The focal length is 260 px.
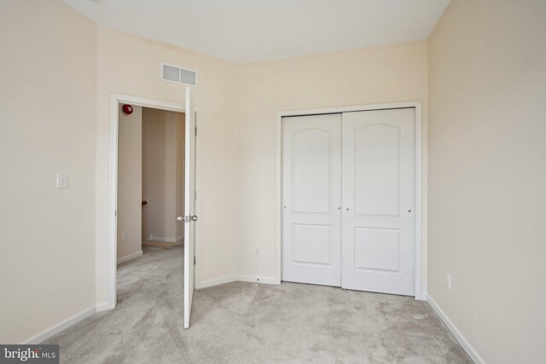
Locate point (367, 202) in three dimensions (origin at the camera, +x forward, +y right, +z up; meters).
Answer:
(2.93, 1.06, -0.23)

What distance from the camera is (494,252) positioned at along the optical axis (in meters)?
1.54

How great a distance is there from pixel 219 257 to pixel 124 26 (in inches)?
103

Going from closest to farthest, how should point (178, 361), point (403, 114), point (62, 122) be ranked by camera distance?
point (178, 361) → point (62, 122) → point (403, 114)

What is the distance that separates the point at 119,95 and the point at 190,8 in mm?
1068

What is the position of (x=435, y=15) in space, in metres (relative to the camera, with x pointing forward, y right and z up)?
(2.35, 1.46, 1.50)

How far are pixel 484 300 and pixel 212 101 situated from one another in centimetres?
306

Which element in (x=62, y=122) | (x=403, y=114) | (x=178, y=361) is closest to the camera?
(x=178, y=361)

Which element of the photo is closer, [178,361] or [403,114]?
[178,361]

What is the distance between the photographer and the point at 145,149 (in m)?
5.41

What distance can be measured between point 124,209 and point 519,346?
14.8 ft

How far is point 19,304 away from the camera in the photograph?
6.05 ft

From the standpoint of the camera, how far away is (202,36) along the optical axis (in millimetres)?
2725

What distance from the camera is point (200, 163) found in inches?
119

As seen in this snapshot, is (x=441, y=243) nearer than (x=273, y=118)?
Yes

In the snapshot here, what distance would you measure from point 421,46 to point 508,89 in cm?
166

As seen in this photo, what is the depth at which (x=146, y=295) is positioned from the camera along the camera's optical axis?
9.21 feet

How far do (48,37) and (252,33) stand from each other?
5.63 ft

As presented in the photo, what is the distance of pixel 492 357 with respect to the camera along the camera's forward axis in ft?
5.08

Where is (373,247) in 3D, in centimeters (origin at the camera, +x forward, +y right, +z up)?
(291, 112, -73)

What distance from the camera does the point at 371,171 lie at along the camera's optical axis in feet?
9.59

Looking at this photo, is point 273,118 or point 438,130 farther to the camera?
point 273,118

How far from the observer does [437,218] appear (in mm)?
2451
